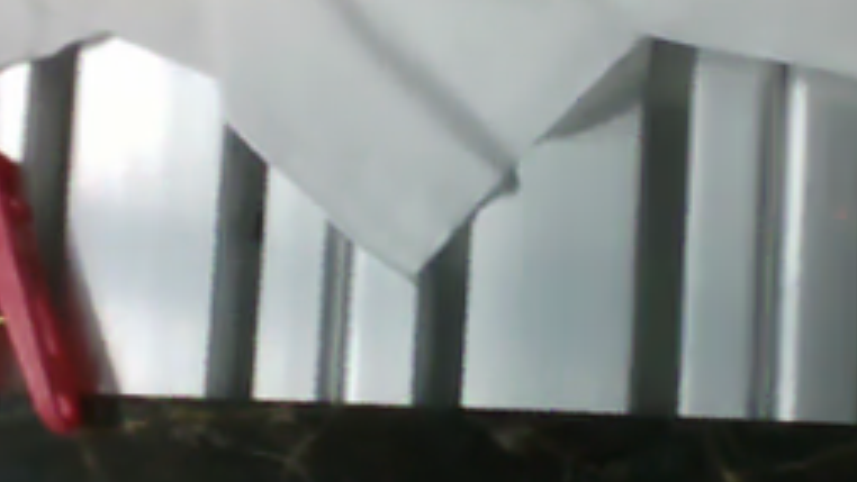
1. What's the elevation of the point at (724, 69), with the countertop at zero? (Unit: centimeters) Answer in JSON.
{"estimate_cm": 0.0}
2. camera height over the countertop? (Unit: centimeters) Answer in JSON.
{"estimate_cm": 27.7}
